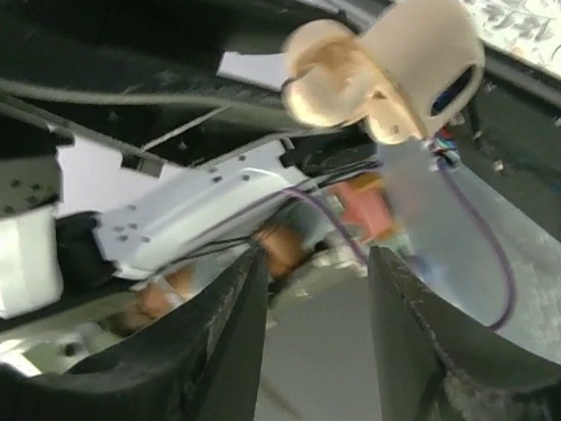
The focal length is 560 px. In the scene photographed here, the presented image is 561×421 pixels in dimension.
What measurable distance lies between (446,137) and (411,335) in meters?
0.478

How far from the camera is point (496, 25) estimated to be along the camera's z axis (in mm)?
356

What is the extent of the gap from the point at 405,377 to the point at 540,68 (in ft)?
1.016

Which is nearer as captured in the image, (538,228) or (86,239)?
(538,228)

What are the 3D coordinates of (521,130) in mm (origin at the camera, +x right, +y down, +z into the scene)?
(176, -58, 396)

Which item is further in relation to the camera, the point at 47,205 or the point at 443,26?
the point at 47,205

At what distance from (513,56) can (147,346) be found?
35.1 cm

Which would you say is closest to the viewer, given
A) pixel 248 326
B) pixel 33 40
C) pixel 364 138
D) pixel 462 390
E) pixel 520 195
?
pixel 462 390

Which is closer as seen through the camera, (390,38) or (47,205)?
(390,38)

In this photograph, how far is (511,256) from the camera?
0.536 m

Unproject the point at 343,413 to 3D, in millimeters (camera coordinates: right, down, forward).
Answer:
(163, 515, 1442)

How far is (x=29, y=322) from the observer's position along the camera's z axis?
0.486 m

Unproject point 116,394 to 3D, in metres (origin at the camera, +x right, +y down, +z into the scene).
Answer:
(-0.013, 0.014, 0.045)

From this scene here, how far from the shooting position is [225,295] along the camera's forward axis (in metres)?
0.104

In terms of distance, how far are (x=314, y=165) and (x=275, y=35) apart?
12.55 inches

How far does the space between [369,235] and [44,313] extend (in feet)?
2.006

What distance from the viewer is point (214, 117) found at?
0.194m

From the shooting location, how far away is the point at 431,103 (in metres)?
0.148

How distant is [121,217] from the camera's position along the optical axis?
1.749 ft

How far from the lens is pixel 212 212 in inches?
20.60

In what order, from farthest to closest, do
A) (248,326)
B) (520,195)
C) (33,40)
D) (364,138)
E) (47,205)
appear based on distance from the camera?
(364,138) → (520,195) → (47,205) → (33,40) → (248,326)

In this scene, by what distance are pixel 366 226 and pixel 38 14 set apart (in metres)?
0.836

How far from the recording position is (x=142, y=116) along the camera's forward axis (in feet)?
0.679
